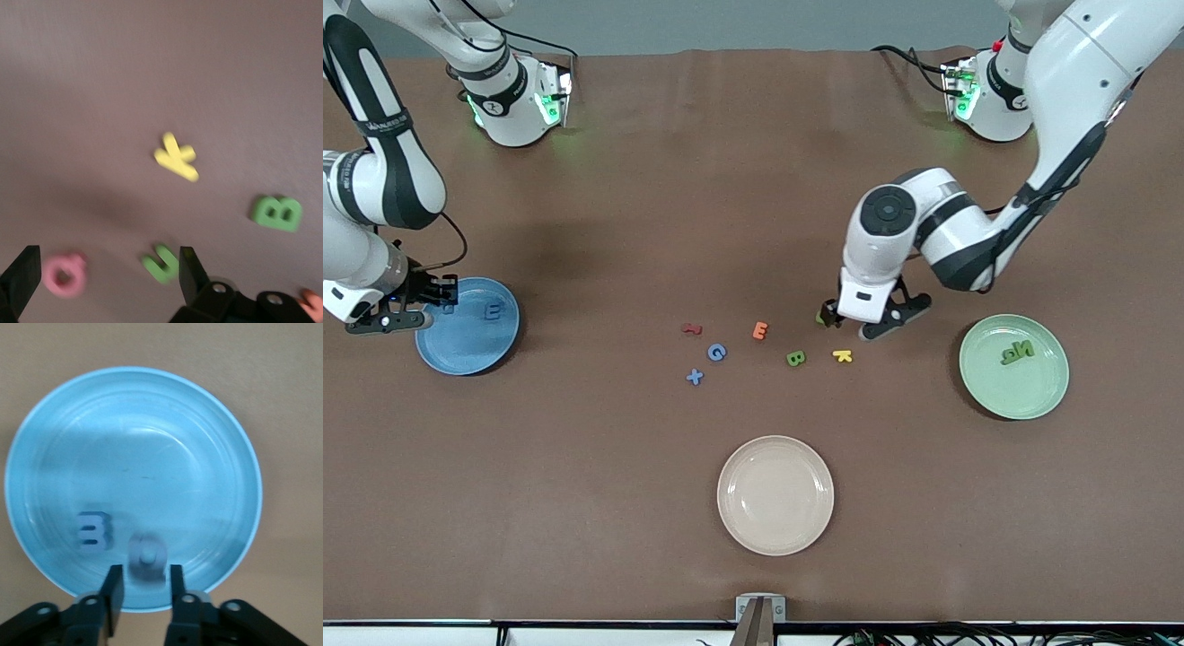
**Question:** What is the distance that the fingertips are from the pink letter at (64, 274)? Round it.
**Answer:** ~3 inches.

